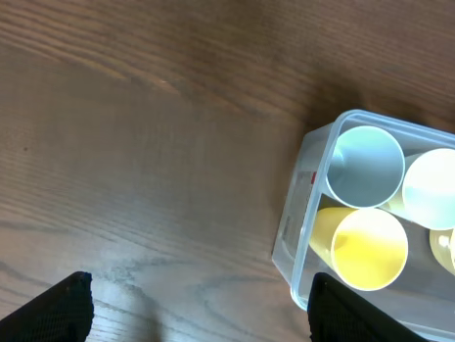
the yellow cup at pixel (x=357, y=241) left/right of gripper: right
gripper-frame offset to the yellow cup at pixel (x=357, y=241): right 16.5 cm / down 12.9 cm / forward 19.1 cm
